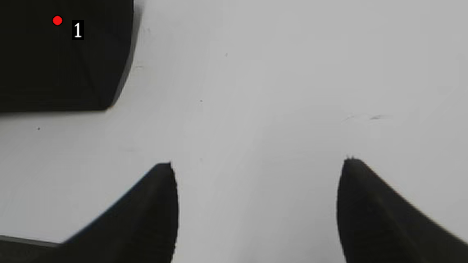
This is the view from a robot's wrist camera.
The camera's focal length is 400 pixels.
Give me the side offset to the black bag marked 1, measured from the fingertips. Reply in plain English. Best guess: 0.157m to the left.
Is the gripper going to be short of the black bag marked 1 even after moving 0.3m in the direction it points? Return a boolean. False
